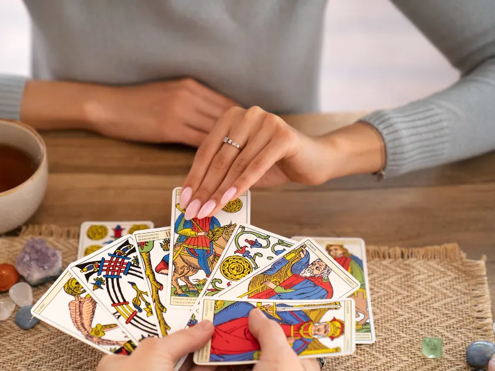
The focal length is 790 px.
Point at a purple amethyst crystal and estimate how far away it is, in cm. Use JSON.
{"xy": [39, 262], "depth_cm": 65.7}
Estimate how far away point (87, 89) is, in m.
0.794
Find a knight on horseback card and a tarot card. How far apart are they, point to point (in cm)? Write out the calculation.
Knight on horseback card: at (199, 246), depth ~ 64.1 cm
Tarot card: at (292, 319), depth ~ 59.3 cm
Offset across the image ~ 8.7 cm
Depth offset = 64.1 - 59.3 = 4.8 cm
Distance = sqrt(offset across the image**2 + depth offset**2) = sqrt(8.7**2 + 4.8**2) = 9.9 cm
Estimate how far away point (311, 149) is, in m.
0.692
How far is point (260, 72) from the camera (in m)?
0.809
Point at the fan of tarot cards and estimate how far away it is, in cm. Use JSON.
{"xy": [211, 286], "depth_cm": 61.9}
